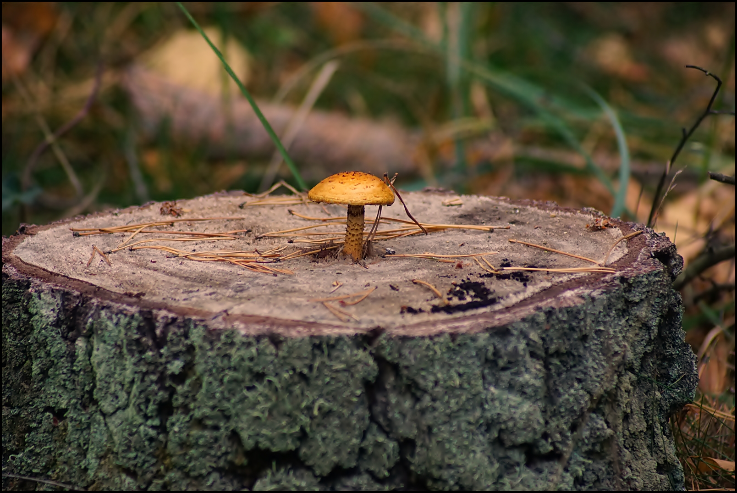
**How much distance separates the camera from the spot at pixel [547, 355], in cm?**
36.2

**What is the distance between the camera and the bare branch @ [682, 141], in cm?**
50.5

**What is the true 3D distance from the mushroom stem @ [354, 233] to the bare branch @ [682, 141], in cm?**
21.7

**I'd like to know the distance between the mushroom @ [355, 202] and the green grass blade @ [622, 153]. Report lengths in cm.**
24.3

**So how far away from us is the spot at pixel [237, 388] in this picture, in cm?**
34.6

**More than 20 cm between the camera and the mushroom stem @ [354, 233]? Return a boolean.**
True

